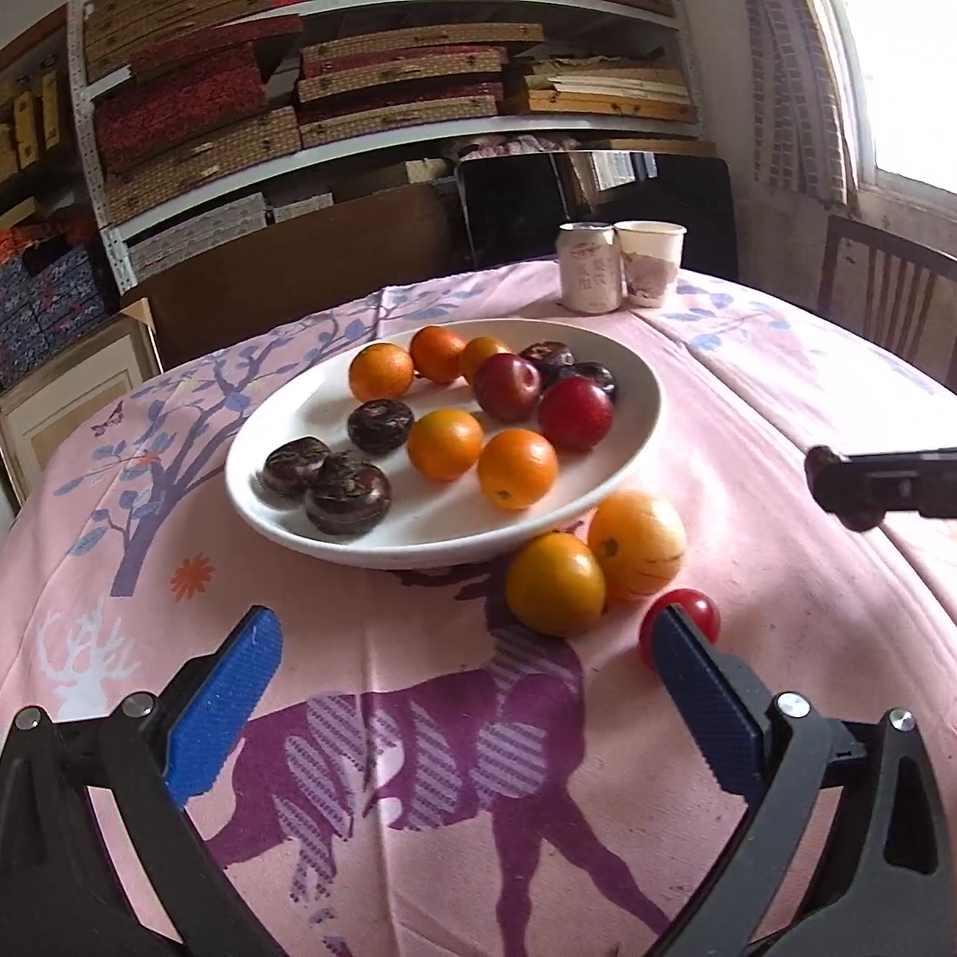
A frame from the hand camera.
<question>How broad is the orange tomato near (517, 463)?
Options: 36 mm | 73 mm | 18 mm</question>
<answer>36 mm</answer>
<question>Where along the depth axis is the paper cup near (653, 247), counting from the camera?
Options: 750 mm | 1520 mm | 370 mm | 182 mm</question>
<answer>370 mm</answer>
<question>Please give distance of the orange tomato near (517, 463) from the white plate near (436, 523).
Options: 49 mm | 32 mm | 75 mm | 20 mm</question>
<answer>49 mm</answer>
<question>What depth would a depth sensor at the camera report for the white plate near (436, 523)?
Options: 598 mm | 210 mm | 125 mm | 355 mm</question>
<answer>210 mm</answer>
